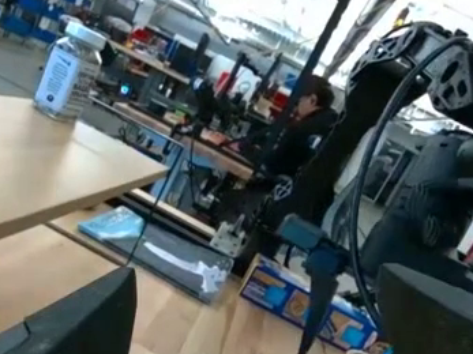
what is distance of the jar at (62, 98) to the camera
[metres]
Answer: Its depth is about 0.503 m.
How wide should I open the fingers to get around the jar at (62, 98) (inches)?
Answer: About 2.1 in, judging by the image.
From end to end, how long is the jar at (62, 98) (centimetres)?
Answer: Best guess, 10.6 cm.
